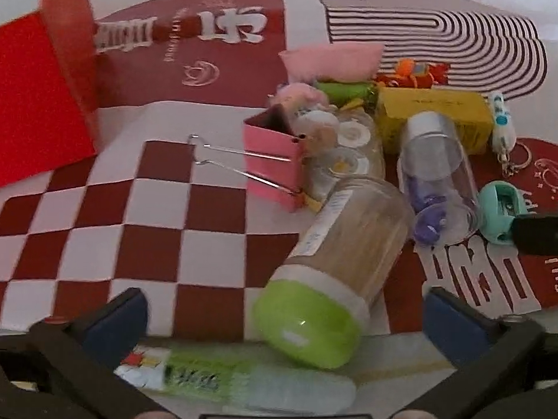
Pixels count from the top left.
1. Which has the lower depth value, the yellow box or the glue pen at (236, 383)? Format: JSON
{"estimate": "glue pen"}
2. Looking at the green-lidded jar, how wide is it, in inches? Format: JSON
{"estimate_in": 1.5}
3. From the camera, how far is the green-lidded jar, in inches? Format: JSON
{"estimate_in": 6.2}
